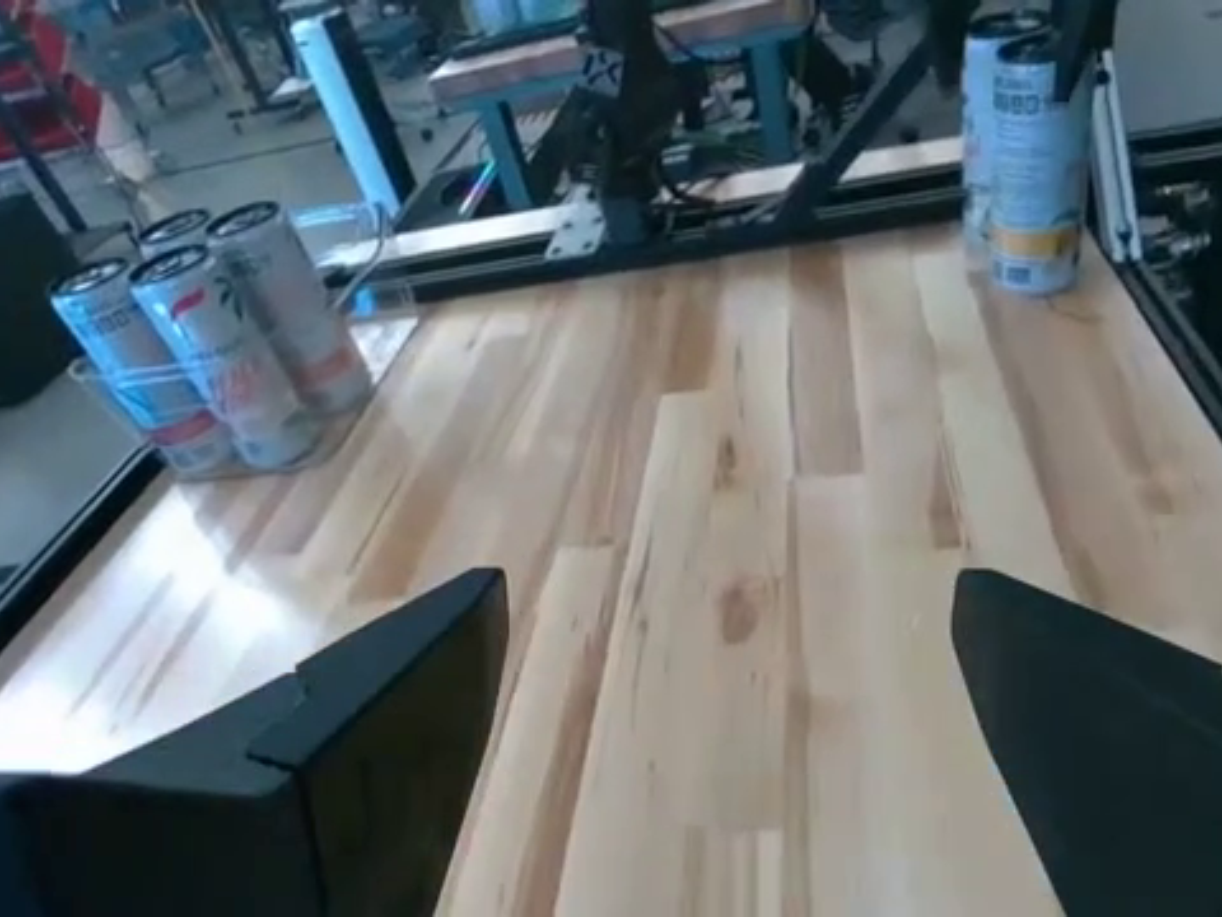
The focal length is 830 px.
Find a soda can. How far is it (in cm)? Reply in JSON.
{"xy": [184, 294], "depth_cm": 53.1}
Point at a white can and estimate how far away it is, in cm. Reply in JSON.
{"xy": [179, 230], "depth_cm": 59.6}
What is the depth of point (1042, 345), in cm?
52.7
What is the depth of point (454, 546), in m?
0.505
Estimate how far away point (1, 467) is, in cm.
283.3
